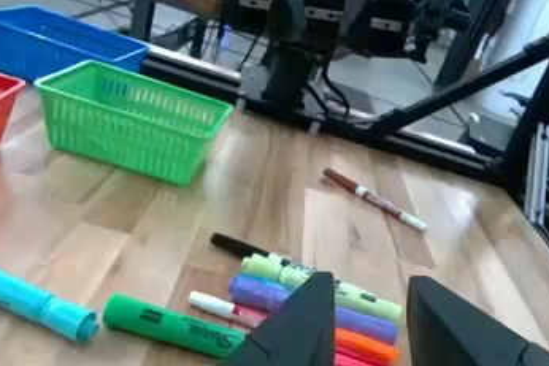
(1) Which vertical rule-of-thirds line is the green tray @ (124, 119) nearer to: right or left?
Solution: Left.
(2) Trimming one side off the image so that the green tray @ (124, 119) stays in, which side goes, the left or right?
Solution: Right.
